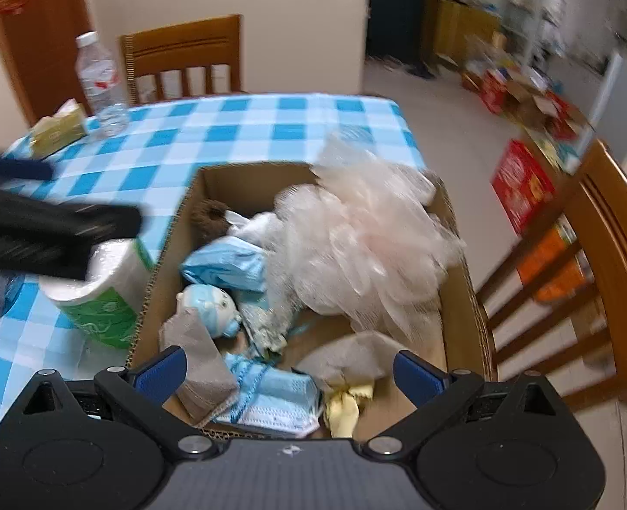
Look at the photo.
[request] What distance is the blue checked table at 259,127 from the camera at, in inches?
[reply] around 20.1 in
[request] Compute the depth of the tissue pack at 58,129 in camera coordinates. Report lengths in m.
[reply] around 0.475 m
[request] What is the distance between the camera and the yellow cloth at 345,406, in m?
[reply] around 0.211 m
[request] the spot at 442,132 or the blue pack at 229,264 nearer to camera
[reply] the blue pack at 229,264
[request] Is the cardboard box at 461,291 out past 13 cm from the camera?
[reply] yes
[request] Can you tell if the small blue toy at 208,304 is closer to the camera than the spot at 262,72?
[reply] yes
